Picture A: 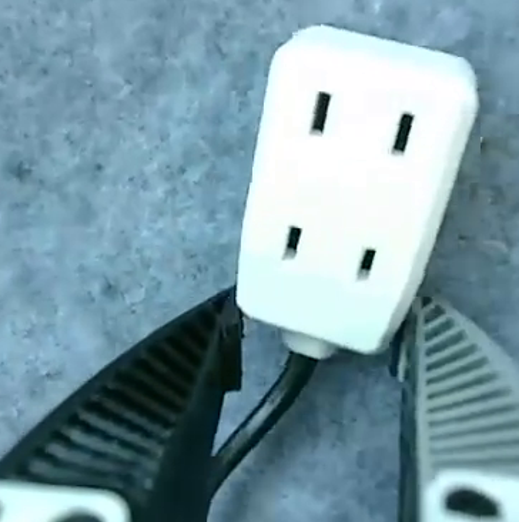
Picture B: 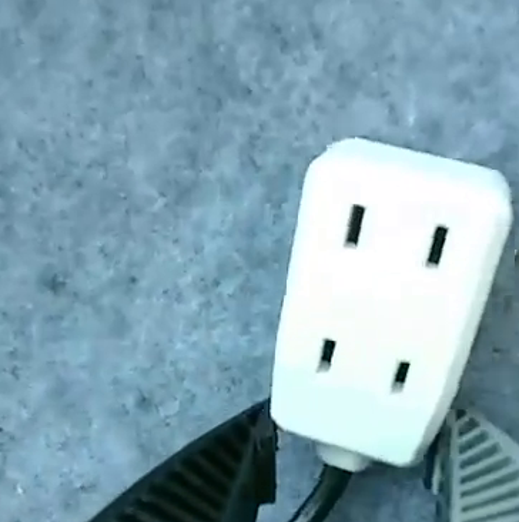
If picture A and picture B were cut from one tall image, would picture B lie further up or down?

Up

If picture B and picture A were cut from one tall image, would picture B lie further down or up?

Up

